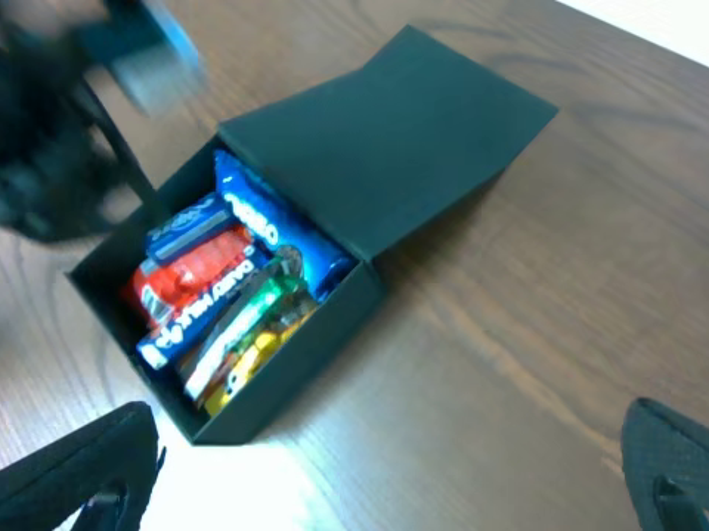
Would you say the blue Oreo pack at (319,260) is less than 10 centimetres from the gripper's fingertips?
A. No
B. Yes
A
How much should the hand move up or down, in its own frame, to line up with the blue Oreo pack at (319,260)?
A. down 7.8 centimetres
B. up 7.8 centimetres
A
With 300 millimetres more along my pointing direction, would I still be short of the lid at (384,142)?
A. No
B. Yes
B
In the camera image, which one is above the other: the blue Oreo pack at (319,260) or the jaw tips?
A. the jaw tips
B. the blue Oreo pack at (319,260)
B
